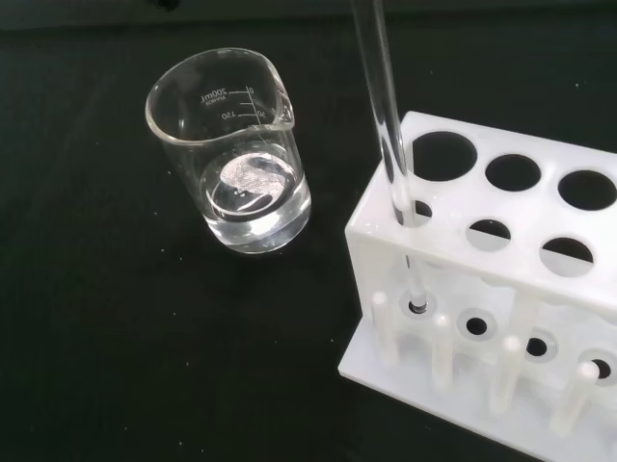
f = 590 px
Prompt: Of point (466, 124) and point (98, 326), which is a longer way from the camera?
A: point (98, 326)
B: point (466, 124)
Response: A

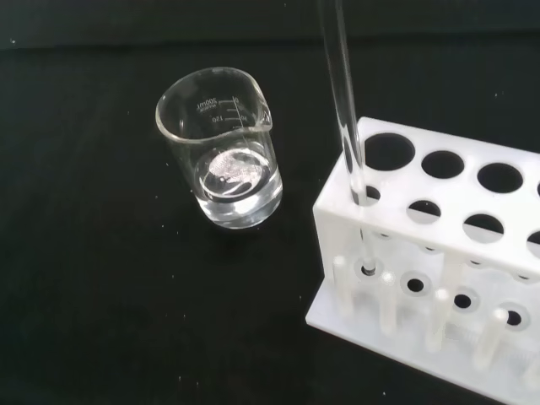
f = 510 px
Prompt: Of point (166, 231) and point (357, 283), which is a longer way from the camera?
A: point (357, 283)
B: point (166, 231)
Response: B

